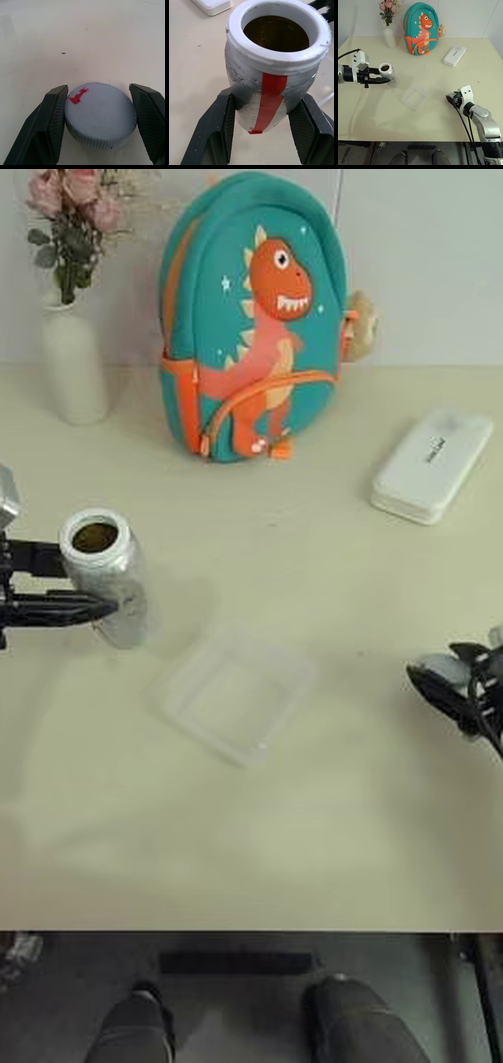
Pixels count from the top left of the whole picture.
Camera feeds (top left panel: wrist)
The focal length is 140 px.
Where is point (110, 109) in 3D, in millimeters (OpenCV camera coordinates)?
(17, 17, 84)

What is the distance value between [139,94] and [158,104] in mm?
18

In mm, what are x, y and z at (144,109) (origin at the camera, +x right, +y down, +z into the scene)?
(34, 15, 73)

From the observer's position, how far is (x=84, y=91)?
3.70 inches

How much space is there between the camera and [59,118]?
0.071 m

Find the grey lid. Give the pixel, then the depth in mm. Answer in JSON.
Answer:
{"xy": [99, 119], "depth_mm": 78}

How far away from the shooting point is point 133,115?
8.2 cm

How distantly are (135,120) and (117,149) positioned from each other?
2.3 cm

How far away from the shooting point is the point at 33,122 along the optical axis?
0.061m

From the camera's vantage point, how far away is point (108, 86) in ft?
0.324

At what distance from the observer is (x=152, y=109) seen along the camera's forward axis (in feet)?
0.212

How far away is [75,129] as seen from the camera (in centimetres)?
7.4

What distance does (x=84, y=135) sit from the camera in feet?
0.233

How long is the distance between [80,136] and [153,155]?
0.037 m
